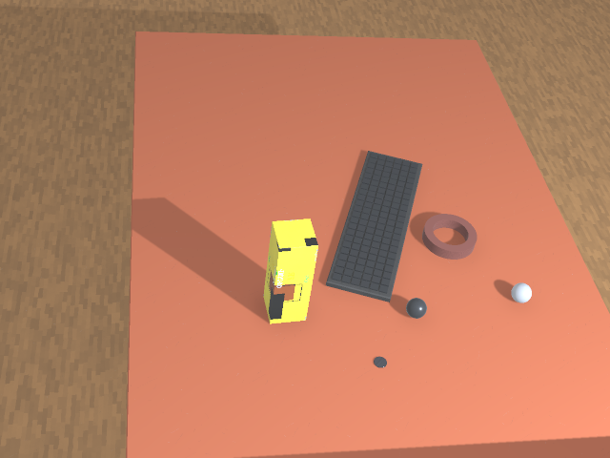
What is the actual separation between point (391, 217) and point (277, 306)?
0.385m

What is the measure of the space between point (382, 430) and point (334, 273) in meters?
0.351

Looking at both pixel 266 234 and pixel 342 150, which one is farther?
pixel 342 150

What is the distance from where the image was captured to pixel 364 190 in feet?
6.131

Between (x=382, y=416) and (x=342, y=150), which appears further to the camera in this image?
(x=342, y=150)

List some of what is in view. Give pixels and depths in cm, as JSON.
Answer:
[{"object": "box", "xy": [290, 270], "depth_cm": 149.8}]

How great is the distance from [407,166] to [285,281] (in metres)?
0.561

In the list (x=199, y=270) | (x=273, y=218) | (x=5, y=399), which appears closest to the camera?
(x=199, y=270)

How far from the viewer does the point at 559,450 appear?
1465mm

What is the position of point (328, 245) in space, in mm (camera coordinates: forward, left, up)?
(1758, -48, -35)

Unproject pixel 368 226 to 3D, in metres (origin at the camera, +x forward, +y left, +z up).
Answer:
(1.789, -0.134, 0.005)

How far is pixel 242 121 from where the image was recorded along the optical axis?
6.638 ft

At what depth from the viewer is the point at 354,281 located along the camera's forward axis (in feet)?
5.487

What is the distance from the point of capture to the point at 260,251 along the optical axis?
1726 mm

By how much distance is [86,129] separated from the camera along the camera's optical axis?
3003 millimetres

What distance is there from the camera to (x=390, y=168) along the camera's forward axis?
1.932 metres

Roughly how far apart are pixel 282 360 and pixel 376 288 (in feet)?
0.827

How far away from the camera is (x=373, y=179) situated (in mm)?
1900
